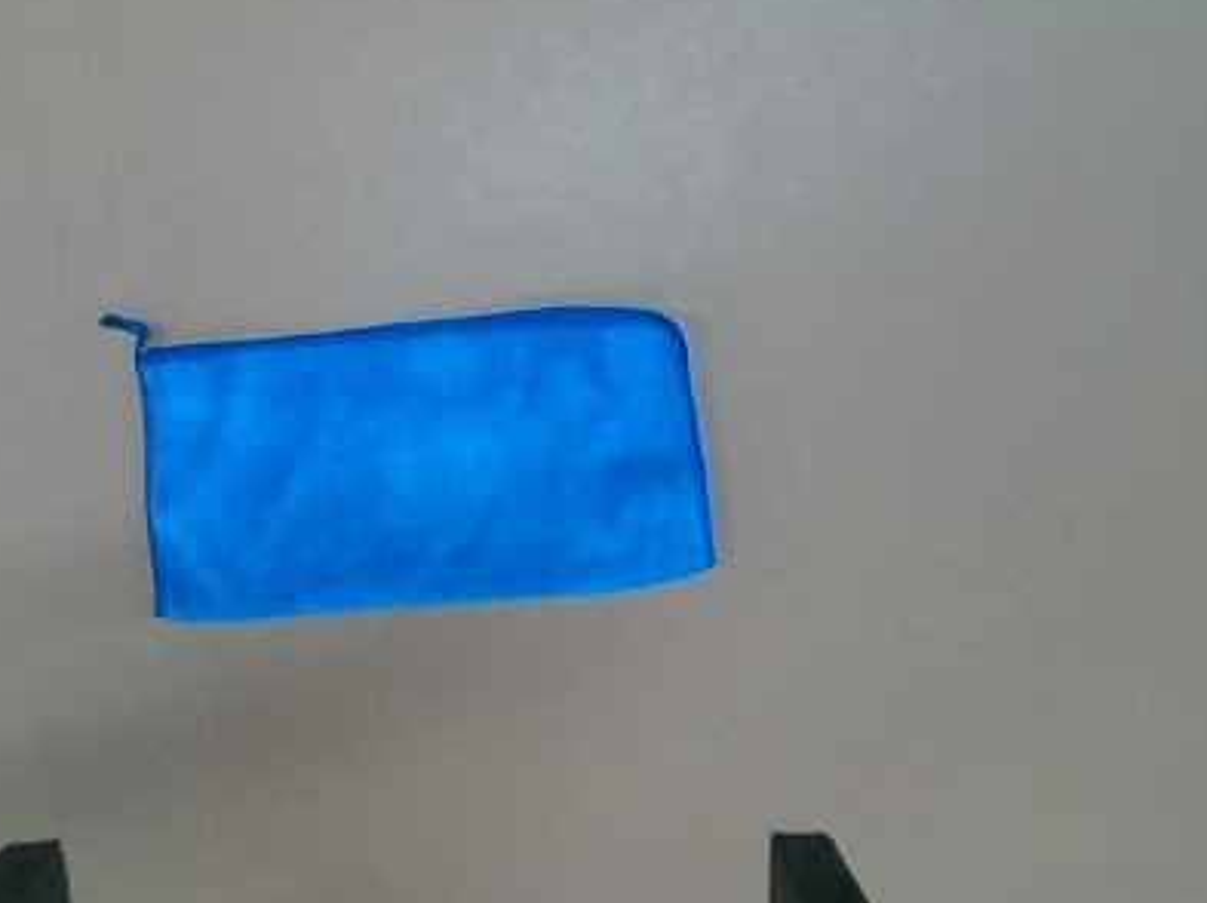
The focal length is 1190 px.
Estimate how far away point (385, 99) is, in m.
0.608
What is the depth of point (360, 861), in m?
0.648
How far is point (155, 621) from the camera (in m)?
0.636
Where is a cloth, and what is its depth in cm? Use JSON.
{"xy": [502, 453], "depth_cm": 62.6}
